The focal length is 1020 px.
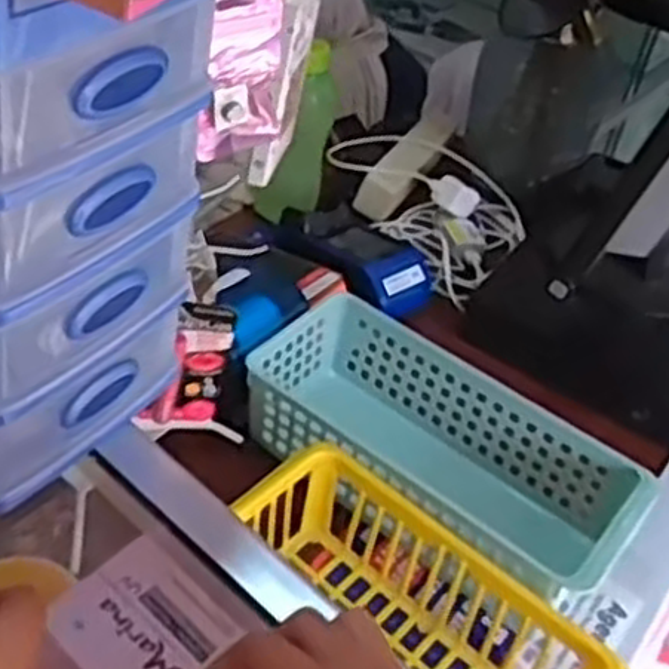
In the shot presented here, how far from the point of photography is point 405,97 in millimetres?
1968

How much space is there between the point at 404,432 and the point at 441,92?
78.4 centimetres

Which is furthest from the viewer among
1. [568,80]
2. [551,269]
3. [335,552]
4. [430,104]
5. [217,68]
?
[430,104]

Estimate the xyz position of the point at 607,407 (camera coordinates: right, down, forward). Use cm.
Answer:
(23.5, 5.9, 93.6)

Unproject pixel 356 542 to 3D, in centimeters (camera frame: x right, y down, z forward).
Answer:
(1.4, 15.1, 79.6)

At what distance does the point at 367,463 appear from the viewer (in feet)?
2.555

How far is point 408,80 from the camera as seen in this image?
6.498 ft

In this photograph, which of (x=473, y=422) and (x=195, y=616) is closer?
(x=195, y=616)

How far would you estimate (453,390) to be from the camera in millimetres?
860

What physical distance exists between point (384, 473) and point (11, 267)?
1.408 feet

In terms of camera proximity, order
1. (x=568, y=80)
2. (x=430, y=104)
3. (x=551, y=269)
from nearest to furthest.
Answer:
(x=551, y=269), (x=568, y=80), (x=430, y=104)

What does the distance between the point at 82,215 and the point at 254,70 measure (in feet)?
0.574

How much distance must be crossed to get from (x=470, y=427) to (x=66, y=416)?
45.0 centimetres

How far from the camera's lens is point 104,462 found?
20.09 inches

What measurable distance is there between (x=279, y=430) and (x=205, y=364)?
153 millimetres

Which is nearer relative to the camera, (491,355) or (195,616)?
(195,616)

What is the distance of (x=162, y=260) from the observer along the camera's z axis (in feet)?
1.625

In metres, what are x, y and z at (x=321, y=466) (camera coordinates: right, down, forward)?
(-0.012, 0.094, 0.772)

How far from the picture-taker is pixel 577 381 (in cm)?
94.5

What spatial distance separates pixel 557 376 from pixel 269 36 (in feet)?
1.700

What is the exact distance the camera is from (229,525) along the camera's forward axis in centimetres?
49.3

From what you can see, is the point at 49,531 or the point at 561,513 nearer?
the point at 49,531

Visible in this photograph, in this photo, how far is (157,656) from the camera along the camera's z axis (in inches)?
19.62
